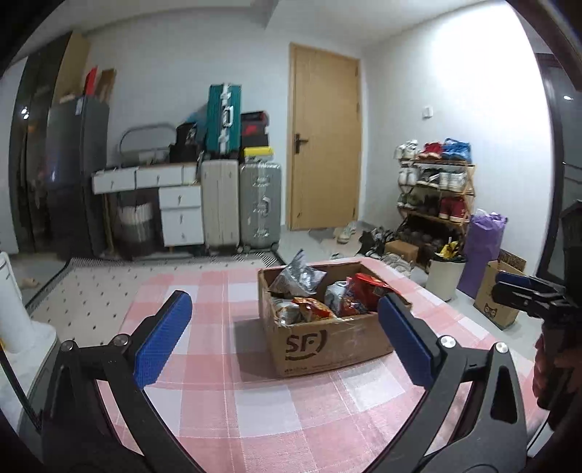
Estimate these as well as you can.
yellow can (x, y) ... No yellow can visible.
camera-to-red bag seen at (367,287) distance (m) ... 0.37
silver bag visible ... Yep.
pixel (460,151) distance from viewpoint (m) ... 1.59
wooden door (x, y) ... (324,138)
